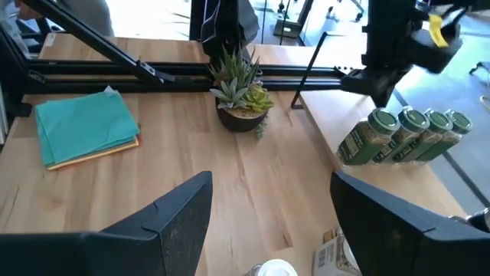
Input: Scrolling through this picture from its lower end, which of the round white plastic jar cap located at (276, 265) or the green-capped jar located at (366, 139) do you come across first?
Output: the round white plastic jar cap
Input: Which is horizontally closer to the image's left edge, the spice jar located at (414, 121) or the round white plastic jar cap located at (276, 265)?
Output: the round white plastic jar cap
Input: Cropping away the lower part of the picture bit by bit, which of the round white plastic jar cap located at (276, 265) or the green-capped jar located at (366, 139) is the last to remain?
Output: the green-capped jar
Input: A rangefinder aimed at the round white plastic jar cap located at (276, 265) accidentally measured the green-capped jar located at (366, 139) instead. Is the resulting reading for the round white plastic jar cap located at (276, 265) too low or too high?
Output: too high
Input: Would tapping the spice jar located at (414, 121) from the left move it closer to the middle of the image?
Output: no
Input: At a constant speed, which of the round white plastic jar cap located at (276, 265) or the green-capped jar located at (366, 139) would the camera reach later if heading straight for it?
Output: the green-capped jar
